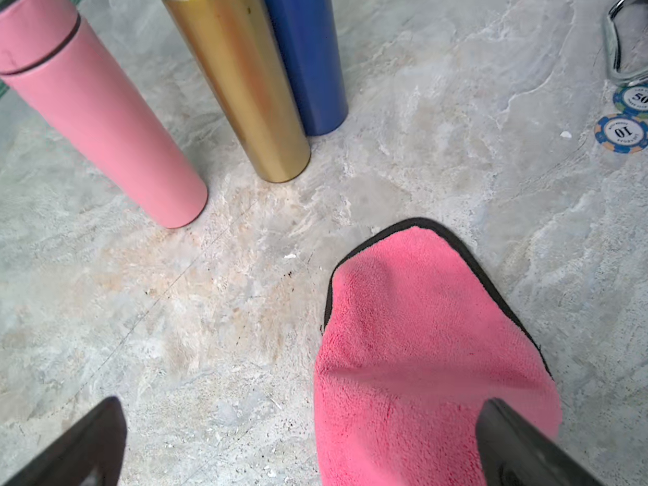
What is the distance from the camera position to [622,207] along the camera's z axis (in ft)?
0.995

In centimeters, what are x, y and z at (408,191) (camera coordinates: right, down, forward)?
(7.9, -4.7, 34.1)

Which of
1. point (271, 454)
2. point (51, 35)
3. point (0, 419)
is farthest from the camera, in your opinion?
point (0, 419)

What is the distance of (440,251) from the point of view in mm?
302

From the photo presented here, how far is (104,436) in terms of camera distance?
0.081 metres

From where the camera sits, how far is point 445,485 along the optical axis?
193 millimetres

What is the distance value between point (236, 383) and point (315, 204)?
0.169 metres

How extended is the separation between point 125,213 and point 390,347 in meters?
0.327

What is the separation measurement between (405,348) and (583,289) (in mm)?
144

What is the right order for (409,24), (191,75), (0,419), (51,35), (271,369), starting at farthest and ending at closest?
1. (191,75)
2. (409,24)
3. (0,419)
4. (271,369)
5. (51,35)

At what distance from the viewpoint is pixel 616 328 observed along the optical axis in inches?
10.62

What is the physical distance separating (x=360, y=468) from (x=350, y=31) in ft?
1.475

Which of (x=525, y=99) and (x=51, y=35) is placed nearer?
(x=51, y=35)

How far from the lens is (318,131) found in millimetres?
378

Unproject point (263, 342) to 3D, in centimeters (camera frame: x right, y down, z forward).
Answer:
(-5.3, 7.9, 30.6)

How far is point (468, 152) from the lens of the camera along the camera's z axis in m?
0.347

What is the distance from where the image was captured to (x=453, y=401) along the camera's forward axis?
0.220m

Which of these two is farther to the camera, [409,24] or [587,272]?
[409,24]

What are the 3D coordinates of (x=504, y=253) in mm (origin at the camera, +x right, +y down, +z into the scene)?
(147, 7, 303)

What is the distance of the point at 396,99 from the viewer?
39.0 cm

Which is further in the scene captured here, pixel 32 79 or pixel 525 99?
pixel 525 99

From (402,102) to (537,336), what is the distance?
246 mm

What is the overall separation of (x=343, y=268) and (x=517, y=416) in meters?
0.217
